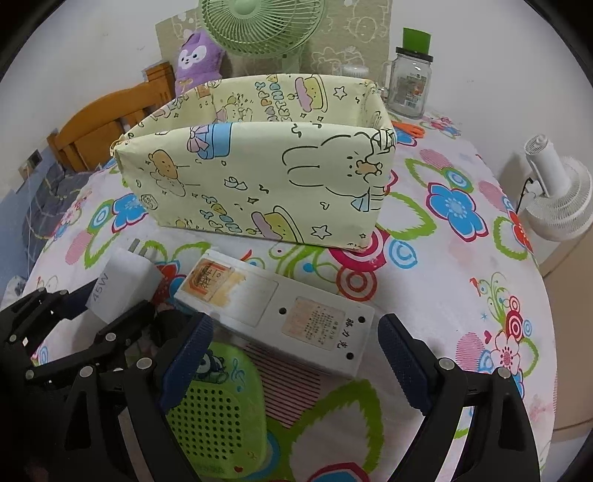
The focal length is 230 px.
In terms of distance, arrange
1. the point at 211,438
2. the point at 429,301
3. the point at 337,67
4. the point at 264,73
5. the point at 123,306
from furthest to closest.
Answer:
the point at 264,73
the point at 337,67
the point at 429,301
the point at 123,306
the point at 211,438

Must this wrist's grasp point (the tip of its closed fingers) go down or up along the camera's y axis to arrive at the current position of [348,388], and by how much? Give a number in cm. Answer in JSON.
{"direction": "down", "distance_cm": 4.3}

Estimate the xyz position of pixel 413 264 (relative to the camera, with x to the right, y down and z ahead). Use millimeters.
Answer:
(93, 8, 163)

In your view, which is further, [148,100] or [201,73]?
[148,100]

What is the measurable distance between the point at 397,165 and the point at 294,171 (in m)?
0.183

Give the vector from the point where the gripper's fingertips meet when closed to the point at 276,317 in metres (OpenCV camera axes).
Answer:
(-0.011, -0.001, -0.005)

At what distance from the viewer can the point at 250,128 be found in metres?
0.099

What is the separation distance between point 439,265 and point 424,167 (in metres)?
0.149

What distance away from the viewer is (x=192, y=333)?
0.299ft

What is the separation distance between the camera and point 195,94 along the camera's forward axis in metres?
0.192

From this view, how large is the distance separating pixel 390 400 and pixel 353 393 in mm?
24

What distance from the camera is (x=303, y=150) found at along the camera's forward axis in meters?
0.104

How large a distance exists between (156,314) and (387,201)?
0.224 m

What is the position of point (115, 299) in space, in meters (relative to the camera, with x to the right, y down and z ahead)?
(-0.122, 0.030, 0.118)

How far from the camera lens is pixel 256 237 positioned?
0.183 meters

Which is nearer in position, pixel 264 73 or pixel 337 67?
pixel 337 67

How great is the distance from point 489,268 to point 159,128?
330mm

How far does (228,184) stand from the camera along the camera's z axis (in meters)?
0.131

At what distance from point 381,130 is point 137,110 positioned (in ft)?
2.578

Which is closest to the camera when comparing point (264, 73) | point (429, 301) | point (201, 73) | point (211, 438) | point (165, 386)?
point (165, 386)

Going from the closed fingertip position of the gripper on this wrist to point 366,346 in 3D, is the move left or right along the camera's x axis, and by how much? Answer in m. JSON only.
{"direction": "right", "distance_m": 0.044}

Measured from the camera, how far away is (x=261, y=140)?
10.2 centimetres

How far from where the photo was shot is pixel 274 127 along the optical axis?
98 millimetres

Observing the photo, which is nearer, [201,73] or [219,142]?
[219,142]

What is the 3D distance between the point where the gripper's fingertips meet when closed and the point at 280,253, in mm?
60

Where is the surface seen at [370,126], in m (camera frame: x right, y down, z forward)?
(0.049, -0.083, 0.126)

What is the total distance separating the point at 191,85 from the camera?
1.232 feet
